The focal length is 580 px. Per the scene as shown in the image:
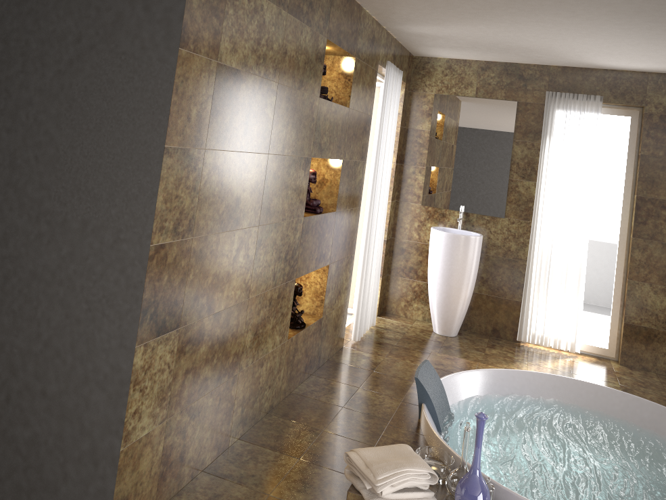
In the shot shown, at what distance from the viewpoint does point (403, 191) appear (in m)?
5.68

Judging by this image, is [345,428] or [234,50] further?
[345,428]

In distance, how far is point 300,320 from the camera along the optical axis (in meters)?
3.89

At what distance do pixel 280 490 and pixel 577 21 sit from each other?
10.2 ft

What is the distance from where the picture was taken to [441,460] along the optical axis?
295 cm

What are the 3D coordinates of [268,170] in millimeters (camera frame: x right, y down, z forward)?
(-325, -389, 2911)

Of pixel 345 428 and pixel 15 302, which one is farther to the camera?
pixel 345 428

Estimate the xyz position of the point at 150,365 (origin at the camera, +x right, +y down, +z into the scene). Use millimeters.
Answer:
(-672, 409, 2308)

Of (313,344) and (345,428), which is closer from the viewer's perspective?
(345,428)

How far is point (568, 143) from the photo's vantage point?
5127mm

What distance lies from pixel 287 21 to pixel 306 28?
249 mm

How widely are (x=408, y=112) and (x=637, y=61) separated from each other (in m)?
2.04

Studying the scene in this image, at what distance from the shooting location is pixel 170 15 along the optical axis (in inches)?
79.2

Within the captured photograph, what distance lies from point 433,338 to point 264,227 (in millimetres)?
2712

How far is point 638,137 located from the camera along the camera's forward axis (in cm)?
505

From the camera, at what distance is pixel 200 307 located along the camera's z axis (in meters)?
2.57

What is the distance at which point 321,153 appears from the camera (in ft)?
11.7

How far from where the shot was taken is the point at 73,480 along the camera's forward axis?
2337 mm

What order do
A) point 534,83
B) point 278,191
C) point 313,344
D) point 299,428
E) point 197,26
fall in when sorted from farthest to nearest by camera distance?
point 534,83, point 313,344, point 299,428, point 278,191, point 197,26

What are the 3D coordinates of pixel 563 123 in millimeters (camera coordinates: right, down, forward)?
(2058, -1105, 5095)

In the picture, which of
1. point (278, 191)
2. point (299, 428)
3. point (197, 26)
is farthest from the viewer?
point (299, 428)

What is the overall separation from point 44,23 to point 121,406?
1479mm

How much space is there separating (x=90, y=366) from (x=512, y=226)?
405 centimetres
